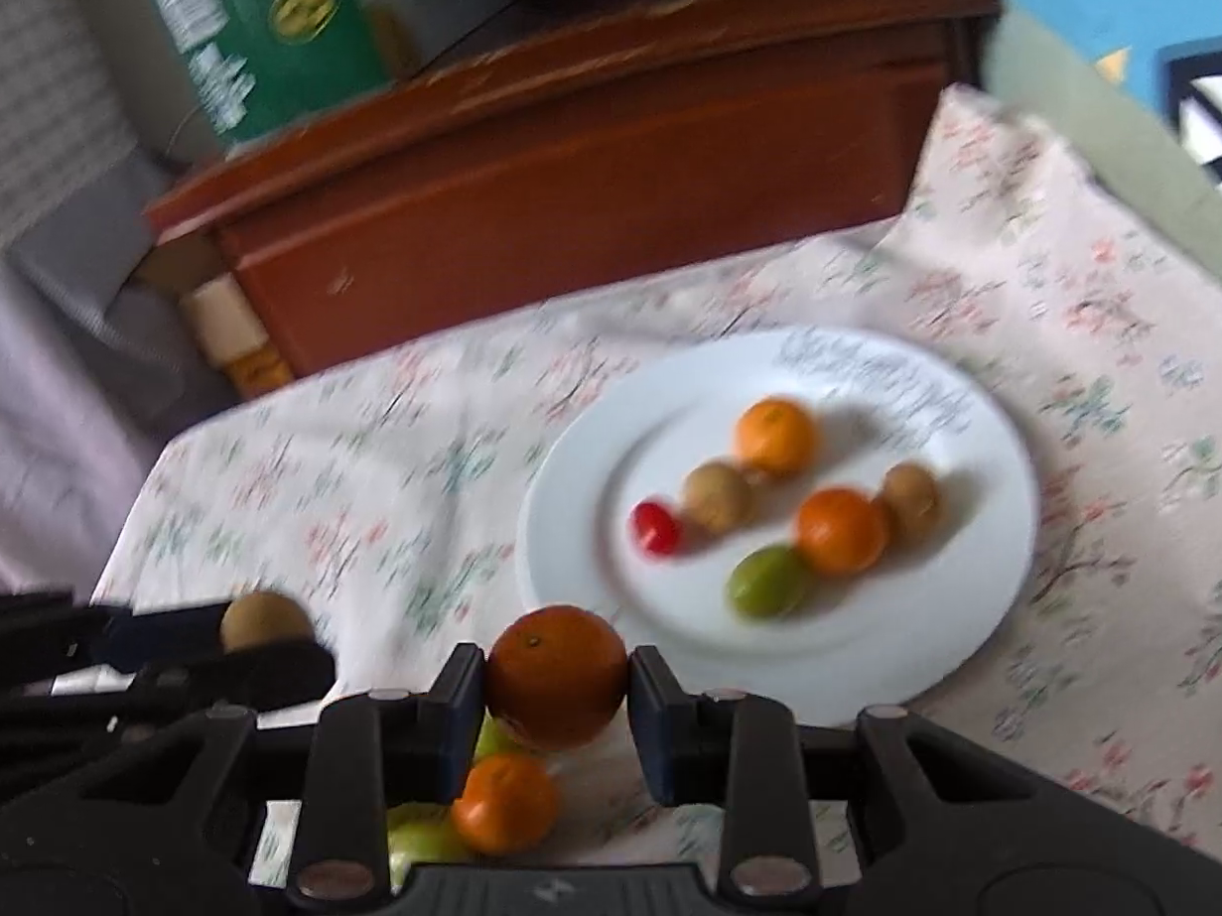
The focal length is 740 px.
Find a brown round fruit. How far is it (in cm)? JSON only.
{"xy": [559, 670], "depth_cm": 13.6}
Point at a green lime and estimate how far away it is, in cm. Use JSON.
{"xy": [768, 585], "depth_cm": 23.9}
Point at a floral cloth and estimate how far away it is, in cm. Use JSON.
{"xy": [1170, 665], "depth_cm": 17.7}
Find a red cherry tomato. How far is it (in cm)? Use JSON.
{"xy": [658, 531], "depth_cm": 27.7}
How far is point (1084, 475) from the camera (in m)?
0.242
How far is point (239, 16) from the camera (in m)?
0.298
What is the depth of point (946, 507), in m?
0.252
